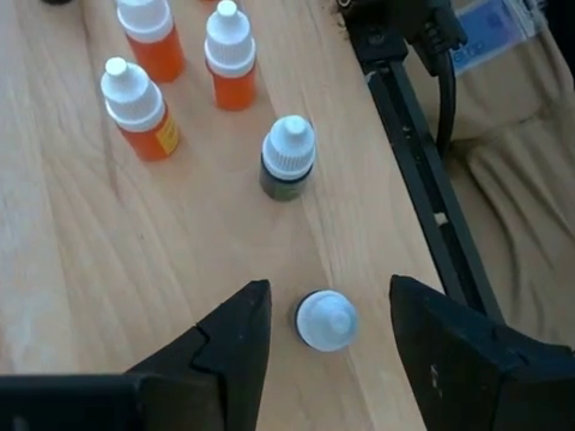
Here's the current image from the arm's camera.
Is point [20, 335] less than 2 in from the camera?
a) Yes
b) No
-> b
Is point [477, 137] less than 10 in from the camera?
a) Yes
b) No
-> b
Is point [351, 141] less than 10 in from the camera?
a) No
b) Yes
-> b
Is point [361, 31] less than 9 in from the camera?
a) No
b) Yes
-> b
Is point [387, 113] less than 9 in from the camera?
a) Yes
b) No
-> a
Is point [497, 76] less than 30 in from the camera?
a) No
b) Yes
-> b
